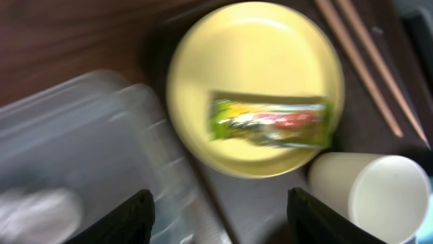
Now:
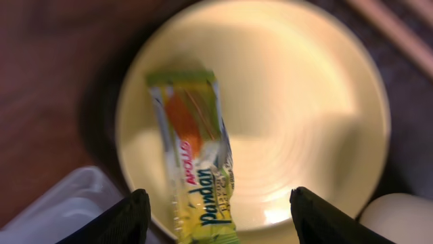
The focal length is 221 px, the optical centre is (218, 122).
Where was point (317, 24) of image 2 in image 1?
[313, 36]
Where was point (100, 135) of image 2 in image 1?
[148, 69]
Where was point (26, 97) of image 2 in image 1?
[94, 24]
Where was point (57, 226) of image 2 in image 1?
[93, 131]
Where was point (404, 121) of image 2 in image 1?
[347, 111]
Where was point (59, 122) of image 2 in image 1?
[117, 51]
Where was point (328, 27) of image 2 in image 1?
[318, 40]
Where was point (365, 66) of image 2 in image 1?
[333, 68]
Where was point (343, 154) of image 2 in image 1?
[310, 121]
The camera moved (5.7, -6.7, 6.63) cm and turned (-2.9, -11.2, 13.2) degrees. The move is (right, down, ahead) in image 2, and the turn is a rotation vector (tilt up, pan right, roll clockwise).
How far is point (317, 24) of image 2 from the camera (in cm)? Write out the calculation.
Match in image 1: (313, 36)
Lens distortion: small
Corrected for the turn = (313, 36) rotated by (2.9, 11.2, -13.2) degrees = (345, -15)
Parallax in y = -15 - 24 = -39 px
Pixels from centre = -15 - 122 = -137 px
Depth = (focal length × move down - pixels from centre × move ahead) / parallax = (221 × (-6.7) - (-137) × 6.63) / (-39) = (-1480.7 - (-908.31)) / (-39) = -572.39 / (-39) = 14.7 cm
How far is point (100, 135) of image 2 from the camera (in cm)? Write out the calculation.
Match in image 1: (148, 69)
Lens distortion: small
Corrected for the turn = (148, 69) rotated by (2.9, 11.2, -13.2) degrees = (181, 72)
Parallax in x = 181 - 100 = 81 px
Pixels from centre = 181 - 218 = -37 px
Depth = (focal length × move right - pixels from centre × move ahead) / parallax = (221 × 5.7 - (-37) × 6.63) / 81 = (1259.7 - (-245.31)) / 81 = 1505.01 / 81 = 18.6 cm
